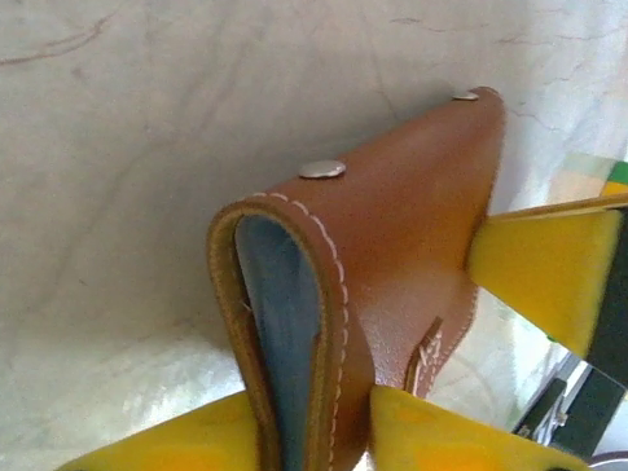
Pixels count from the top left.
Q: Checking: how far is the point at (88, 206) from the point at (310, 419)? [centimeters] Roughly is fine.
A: 4 cm.
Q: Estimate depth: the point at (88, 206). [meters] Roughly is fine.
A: 0.07 m.
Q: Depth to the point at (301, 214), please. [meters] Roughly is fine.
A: 0.07 m.
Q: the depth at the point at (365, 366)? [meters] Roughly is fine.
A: 0.09 m.
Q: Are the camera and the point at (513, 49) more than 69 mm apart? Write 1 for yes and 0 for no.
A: 1
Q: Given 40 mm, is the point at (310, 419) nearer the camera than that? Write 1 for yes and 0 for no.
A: 0
